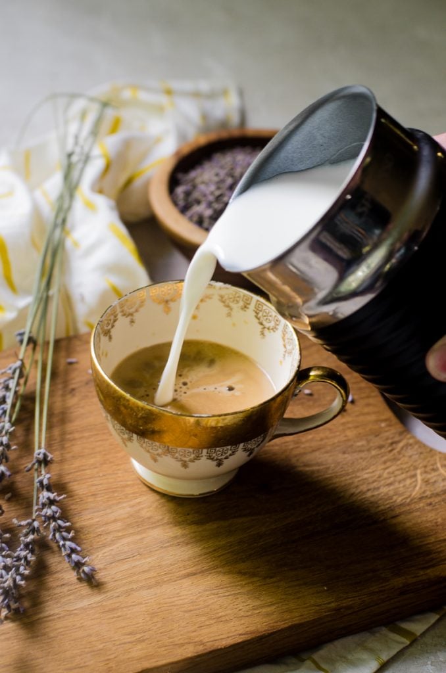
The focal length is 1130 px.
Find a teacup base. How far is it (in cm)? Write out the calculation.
Position in the image: (183, 484)
Endpoints: (138, 476), (229, 482)
Size in pixels = √((229 - 138)² + (482 - 476)²) = 91 px
Real size ≈ 4.0 cm
Depth = focal length × real size / size in pixels = 1130 × 4.0 / 91 = 49.7 cm
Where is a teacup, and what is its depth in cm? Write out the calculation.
Position in the image: (202, 436)
Endpoints: (95, 384), (347, 392)
Size in pixels = √((347 - 95)² + (392 - 384)²) = 252 px
Real size ≈ 10.9 cm
Depth = focal length × real size / size in pixels = 1130 × 10.9 / 252 = 48.9 cm
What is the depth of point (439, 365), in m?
0.436
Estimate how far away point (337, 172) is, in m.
0.463
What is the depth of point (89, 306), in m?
0.620
